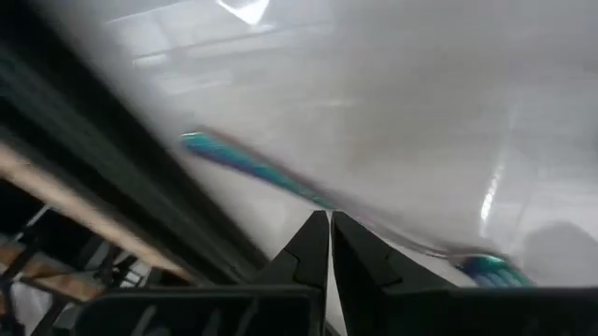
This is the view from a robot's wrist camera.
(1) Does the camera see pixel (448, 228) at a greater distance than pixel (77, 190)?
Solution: Nope.
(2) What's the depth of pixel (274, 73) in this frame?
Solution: 84 mm.
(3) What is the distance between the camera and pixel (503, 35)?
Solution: 61 mm.
